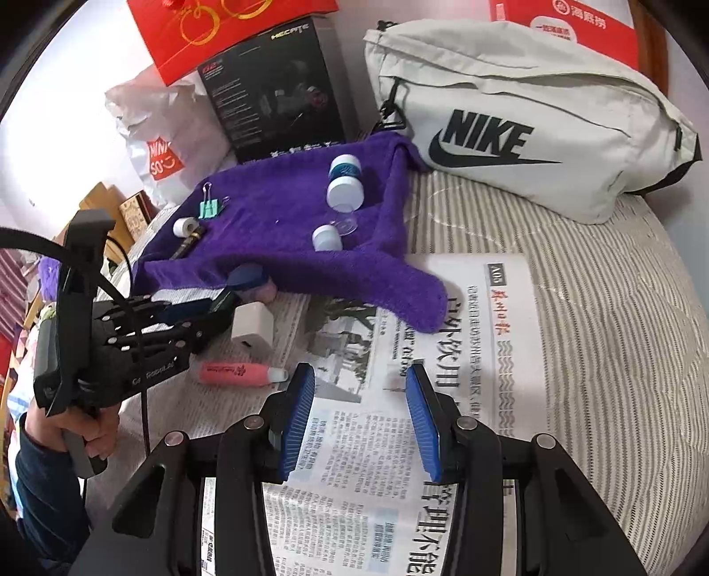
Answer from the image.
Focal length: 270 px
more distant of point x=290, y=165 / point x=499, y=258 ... Point x=290, y=165.
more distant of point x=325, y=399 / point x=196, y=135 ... Point x=196, y=135.
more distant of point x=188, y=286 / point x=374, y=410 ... Point x=188, y=286.
